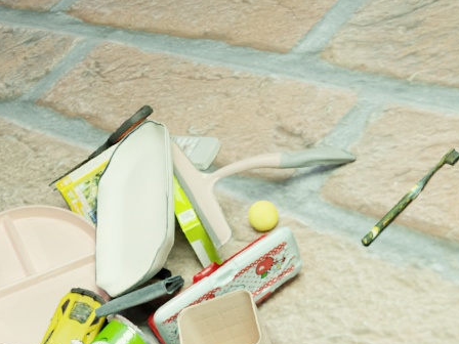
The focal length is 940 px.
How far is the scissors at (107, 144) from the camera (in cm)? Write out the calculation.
Edges: (54, 183), (148, 105)
Actual span across the line of sight ~ 19.0 cm
Span in the image = sqrt((148 - 54)**2 + (183 - 105)**2) = 122 px
Distance = focal length * actual span / span in the image = 940 * 19.0 / 122 = 146.4 cm
